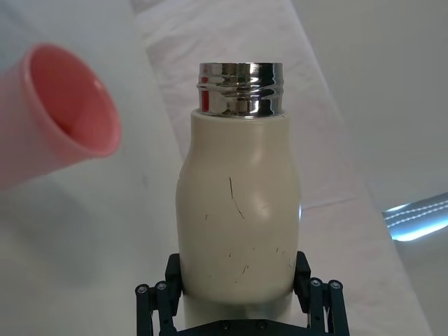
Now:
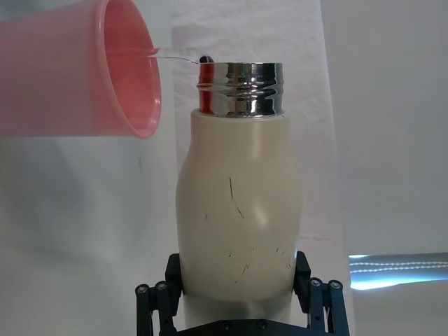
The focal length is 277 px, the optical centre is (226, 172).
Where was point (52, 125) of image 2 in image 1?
[30, 167]
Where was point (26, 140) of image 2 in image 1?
[26, 186]
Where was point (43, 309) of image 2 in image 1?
[80, 320]
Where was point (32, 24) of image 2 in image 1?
out of view
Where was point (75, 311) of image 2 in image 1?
[113, 318]
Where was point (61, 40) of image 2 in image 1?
[4, 99]
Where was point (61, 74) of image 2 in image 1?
[14, 125]
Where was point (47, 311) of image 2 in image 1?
[85, 321]
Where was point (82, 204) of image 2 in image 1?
[94, 227]
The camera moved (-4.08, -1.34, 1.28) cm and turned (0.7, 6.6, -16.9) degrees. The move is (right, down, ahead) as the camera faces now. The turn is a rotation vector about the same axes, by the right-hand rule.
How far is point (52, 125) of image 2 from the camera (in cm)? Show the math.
In image 1: (30, 167)
Lens distortion: small
Corrected for the turn = (30, 167) rotated by (-0.7, -6.6, 16.9) degrees = (-11, 103)
Parallax in x = -11 − 52 = -63 px
Pixels from centre = -11 − 226 = -237 px
Depth = (focal length × move right − pixels from centre × move ahead) / parallax = (277 × (-4.08) − (-237) × 1.28) / (-63) = (-1130.16 − (-303.36)) / (-63) = -826.8 / (-63) = 13.1 cm
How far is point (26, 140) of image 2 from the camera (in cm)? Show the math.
In image 1: (26, 186)
Lens distortion: small
Corrected for the turn = (26, 186) rotated by (-0.7, -6.6, 16.9) degrees = (-22, 121)
Parallax in x = -22 − 26 = -48 px
Pixels from centre = -22 − 226 = -248 px
Depth = (focal length × move right − pixels from centre × move ahead) / parallax = (277 × (-4.08) − (-248) × 1.28) / (-48) = (-1130.16 − (-317.44)) / (-48) = -812.72 / (-48) = 16.9 cm
